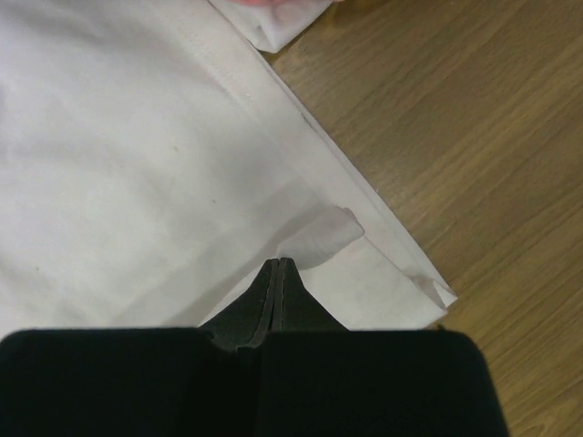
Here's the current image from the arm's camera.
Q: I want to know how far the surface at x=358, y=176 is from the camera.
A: 19.1cm
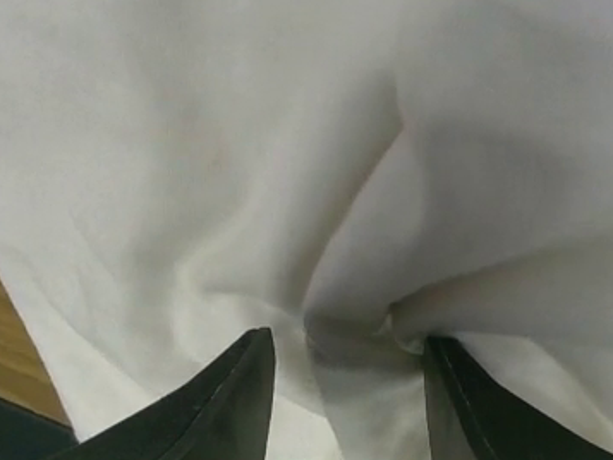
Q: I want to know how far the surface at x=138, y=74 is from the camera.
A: 13.2cm
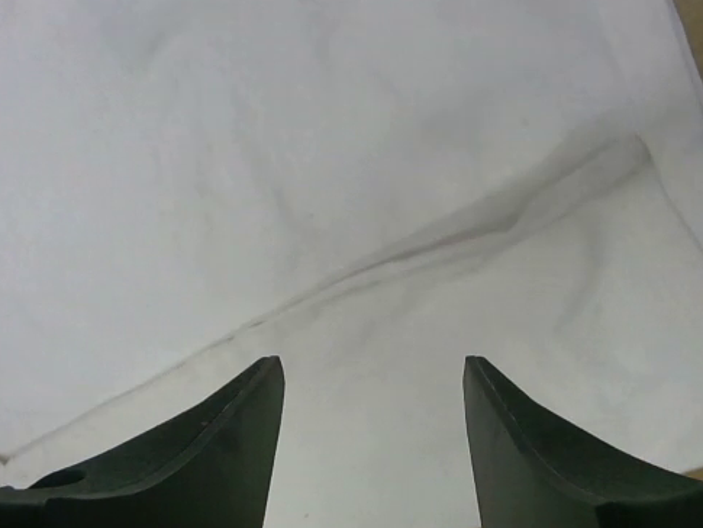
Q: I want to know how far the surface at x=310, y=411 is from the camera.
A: 29.7cm
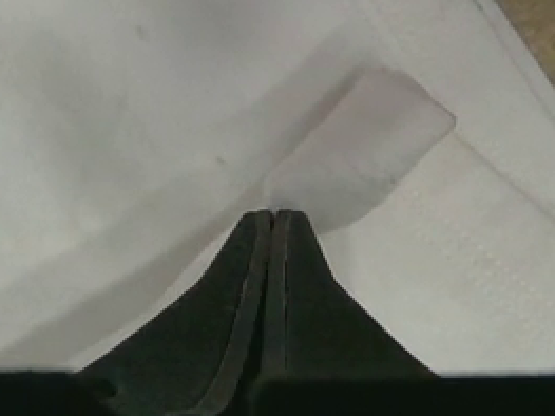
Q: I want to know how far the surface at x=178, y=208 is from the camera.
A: 17.9cm
